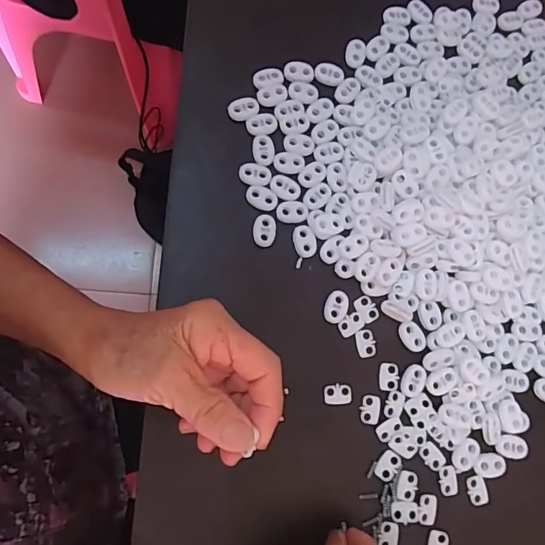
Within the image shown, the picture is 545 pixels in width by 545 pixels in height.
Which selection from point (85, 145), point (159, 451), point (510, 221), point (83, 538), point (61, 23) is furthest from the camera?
point (85, 145)

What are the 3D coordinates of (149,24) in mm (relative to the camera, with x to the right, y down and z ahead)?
(-198, -397, 743)

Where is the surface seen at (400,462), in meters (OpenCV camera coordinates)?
(0.085, 0.127, 0.310)

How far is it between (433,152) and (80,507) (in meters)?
0.396

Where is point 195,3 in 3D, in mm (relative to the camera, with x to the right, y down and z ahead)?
(-55, -194, 334)

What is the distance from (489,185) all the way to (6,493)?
394 mm

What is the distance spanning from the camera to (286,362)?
314mm

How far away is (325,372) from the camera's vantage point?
0.313 m

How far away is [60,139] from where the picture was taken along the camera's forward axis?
1200 millimetres

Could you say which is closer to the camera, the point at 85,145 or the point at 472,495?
the point at 472,495

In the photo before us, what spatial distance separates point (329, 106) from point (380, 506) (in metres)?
0.281

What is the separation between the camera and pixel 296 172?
0.333 m

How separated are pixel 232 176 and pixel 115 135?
0.927m

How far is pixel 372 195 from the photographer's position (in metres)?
0.329

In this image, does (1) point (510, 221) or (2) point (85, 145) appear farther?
(2) point (85, 145)

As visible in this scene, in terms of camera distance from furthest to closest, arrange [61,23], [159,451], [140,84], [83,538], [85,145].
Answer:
[85,145] > [140,84] > [61,23] > [83,538] > [159,451]

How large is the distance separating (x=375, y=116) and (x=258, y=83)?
0.090m

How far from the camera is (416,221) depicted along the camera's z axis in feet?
1.064

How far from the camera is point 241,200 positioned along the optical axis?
0.325 metres

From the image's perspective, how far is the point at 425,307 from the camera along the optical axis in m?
0.329

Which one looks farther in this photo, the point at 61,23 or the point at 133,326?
the point at 61,23

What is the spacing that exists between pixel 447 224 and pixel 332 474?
186 millimetres

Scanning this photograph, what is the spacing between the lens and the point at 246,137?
1.096ft
